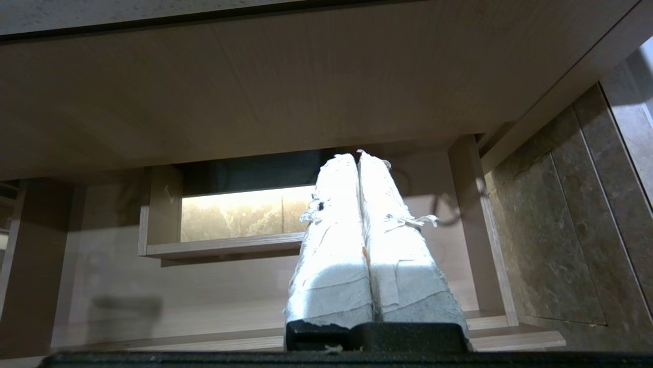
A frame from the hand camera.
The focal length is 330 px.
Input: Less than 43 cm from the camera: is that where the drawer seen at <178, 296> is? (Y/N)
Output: N
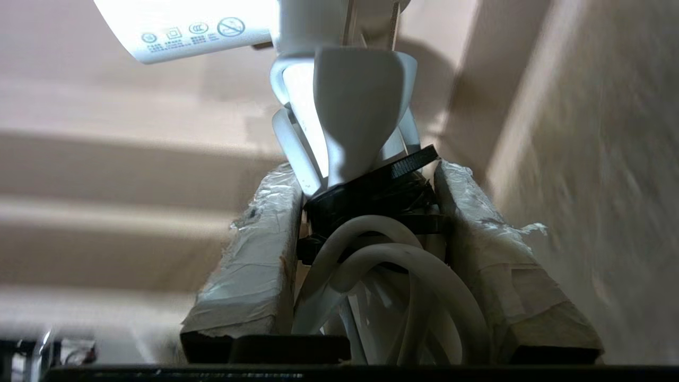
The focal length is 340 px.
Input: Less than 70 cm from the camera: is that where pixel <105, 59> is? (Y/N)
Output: Y
